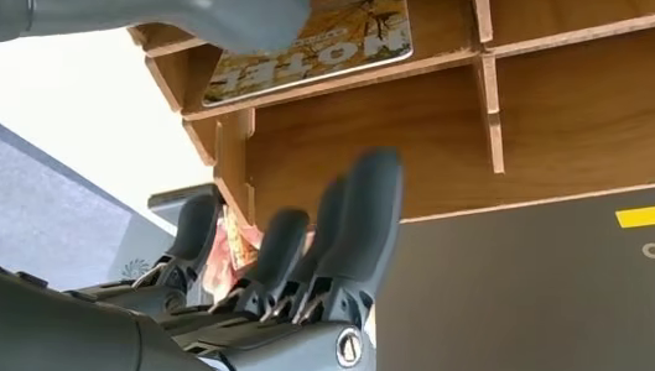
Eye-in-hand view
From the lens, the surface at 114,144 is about 38.6 cm away.
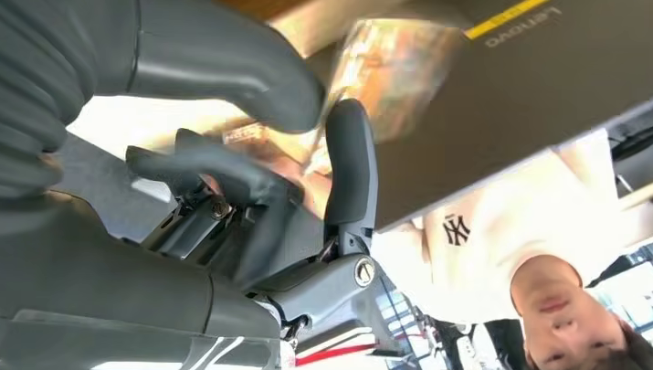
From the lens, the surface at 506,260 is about 74.5 cm away.
